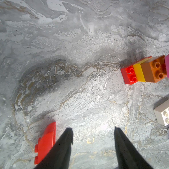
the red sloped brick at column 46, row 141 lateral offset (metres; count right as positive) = -0.065
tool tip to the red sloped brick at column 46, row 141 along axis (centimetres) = 1.8
